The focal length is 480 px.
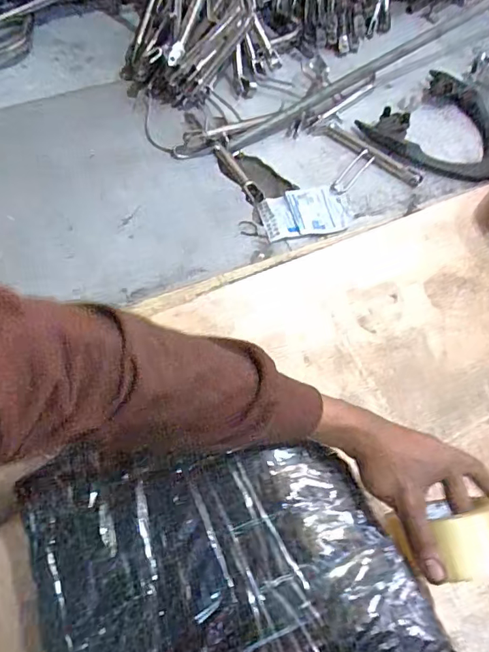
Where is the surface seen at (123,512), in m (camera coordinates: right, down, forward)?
(-0.104, 0.160, 0.417)

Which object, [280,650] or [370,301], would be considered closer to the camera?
[280,650]

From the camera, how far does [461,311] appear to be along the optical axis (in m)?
0.766

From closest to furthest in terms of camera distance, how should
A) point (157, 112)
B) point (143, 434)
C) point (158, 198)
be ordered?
1. point (143, 434)
2. point (158, 198)
3. point (157, 112)

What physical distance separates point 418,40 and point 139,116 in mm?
653

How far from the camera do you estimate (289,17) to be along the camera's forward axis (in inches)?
48.16

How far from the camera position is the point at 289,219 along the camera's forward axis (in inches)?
34.96

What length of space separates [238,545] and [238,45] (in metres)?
0.970

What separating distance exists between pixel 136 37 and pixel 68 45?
0.690 ft

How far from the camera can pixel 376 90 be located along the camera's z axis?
3.589ft

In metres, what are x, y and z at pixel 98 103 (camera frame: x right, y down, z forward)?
(-0.310, -0.475, 1.025)

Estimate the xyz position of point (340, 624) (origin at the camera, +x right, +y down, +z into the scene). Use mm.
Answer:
(71, 219, 351)

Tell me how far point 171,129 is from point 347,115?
39.7 cm

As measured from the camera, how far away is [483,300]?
77.9 cm

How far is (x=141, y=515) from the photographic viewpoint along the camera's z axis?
0.412 meters

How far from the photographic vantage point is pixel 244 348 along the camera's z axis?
359mm

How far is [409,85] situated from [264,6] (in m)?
0.420

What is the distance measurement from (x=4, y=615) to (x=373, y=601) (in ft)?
1.452

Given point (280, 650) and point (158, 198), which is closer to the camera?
point (280, 650)

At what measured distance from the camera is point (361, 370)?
709mm

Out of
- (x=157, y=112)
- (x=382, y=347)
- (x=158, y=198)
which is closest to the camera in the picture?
(x=382, y=347)

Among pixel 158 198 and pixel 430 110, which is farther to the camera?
pixel 430 110

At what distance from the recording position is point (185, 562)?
1.290ft
